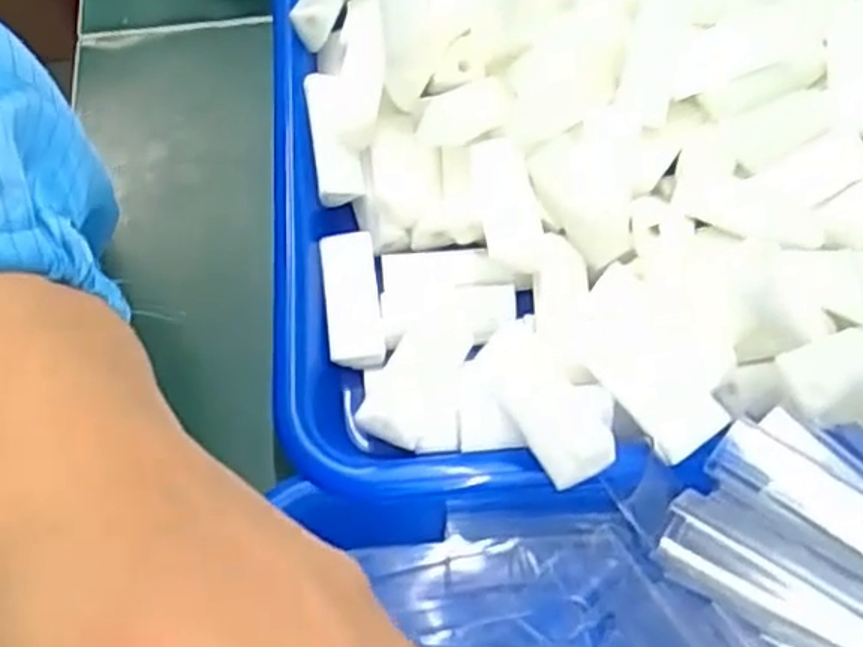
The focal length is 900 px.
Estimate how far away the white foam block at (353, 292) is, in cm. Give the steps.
Endpoints: (342, 233), (360, 370)
Physical size ≈ 4.6 cm
Apparent size = √((360 - 342)² + (370 - 233)²) = 138 px
Distance from the camera = focal length × physical size / apparent size = 900 × 4.6 / 138 = 30.0 cm
